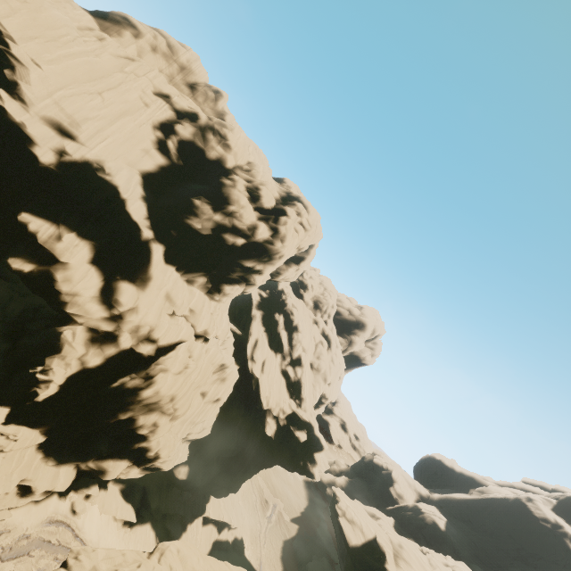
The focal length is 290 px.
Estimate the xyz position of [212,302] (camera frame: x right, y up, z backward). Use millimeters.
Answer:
(-7641, -1734, -30000)

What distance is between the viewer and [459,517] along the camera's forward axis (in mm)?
63500

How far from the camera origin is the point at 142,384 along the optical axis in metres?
22.7

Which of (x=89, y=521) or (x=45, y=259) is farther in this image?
(x=89, y=521)

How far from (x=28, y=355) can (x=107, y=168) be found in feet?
50.9

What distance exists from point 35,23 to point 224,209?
1855 centimetres

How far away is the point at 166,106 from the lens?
3045cm

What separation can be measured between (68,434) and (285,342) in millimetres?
30602

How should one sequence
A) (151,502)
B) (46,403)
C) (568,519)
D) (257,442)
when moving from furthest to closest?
(568,519)
(257,442)
(151,502)
(46,403)

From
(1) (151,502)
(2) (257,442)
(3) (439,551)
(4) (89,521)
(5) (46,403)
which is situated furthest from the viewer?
(3) (439,551)

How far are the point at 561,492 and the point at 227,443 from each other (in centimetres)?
9227

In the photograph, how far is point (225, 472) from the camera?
3953 centimetres

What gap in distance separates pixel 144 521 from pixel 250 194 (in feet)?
127

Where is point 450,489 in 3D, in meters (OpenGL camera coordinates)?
(44.90, -55.61, -77.88)

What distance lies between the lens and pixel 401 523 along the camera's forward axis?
200ft

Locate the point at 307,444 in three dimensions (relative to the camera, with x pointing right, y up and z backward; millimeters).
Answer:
(3228, -23515, -42156)

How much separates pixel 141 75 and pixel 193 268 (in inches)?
814

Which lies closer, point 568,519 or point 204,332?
point 204,332

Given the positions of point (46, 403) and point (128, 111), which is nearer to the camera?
point (46, 403)

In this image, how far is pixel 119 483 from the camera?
1277 inches

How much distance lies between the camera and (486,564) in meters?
54.7

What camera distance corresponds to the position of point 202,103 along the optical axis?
3519 centimetres

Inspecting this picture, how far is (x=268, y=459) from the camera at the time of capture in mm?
41875
